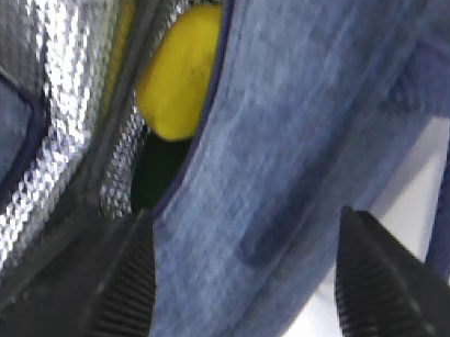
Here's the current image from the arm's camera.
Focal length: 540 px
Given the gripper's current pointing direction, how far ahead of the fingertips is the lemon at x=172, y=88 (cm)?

14.2

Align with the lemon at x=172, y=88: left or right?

left

